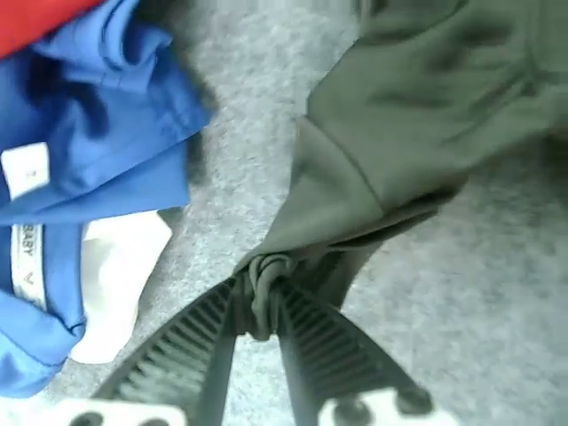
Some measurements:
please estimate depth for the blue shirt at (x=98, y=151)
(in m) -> 0.154
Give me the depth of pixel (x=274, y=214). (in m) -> 0.184
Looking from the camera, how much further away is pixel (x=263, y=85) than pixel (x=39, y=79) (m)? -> 0.029
